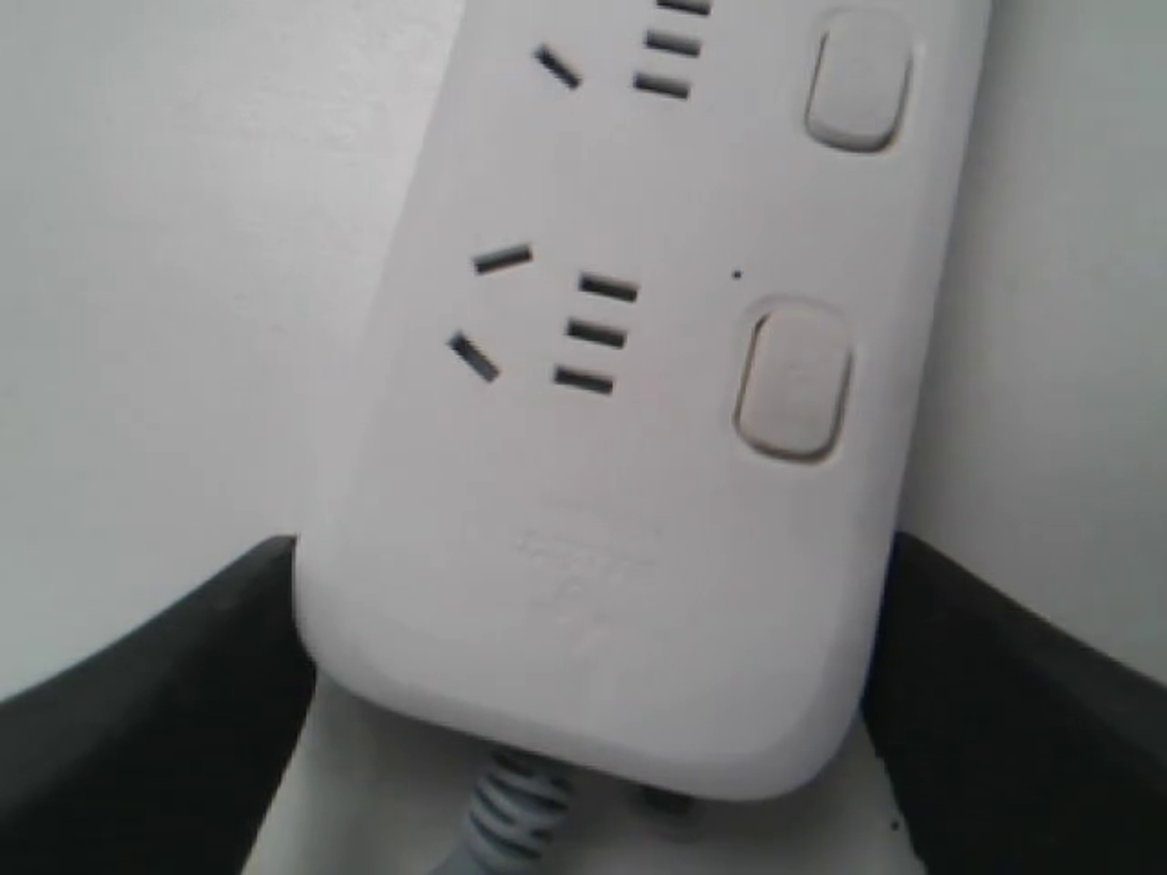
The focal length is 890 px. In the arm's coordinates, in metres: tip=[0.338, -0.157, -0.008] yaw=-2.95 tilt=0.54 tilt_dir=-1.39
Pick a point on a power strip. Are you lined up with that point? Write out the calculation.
Power strip: at (602, 536)
Spot straight below the gripper: (592, 636)
Gap right in the picture ~ 0.001 m
Gap up in the picture ~ 0.013 m
Picture right, in the arm's axes = (cos(yaw), sin(yaw)) = (cos(-2.95), sin(-2.95)) = (-0.982, -0.190)
Picture up, in the arm's axes = (-sin(yaw), cos(yaw)) = (0.190, -0.982)
Move = gap right * picture right + gap up * picture up = 0.001 * (-0.982, -0.190) + 0.013 * (0.190, -0.982) = (0.001, -0.013) m
New position = tip + move = (0.338, -0.157) + (0.001, -0.013) = (0.339, -0.170) m
Distance to move = sqrt(0.001**2 + (-0.013)**2) = 0.013 m
Lined up (within 0.02 m)? 0.013 < 0.02, so yes
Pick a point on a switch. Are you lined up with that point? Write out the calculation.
Switch: at (865, 62)
Spot straight below the gripper: (592, 636)
Gap right in the picture ~ 0.036 m
Gap up in the picture ~ 0.077 m
Picture right, in the arm's axes = (cos(yaw), sin(yaw)) = (cos(-2.95), sin(-2.95)) = (-0.982, -0.190)
Picture up, in the arm's axes = (-sin(yaw), cos(yaw)) = (0.190, -0.982)
Move = gap right * picture right + gap up * picture up = 0.036 * (-0.982, -0.190) + 0.077 * (0.190, -0.982) = (-0.021, -0.082) m
New position = tip + move = (0.338, -0.157) + (-0.021, -0.082) = (0.317, -0.239) m
Distance to move = sqrt((-0.021)**2 + (-0.082)**2) = 0.085 m
Lined up (within 0.02 m)? 0.085 >= 0.02, so no
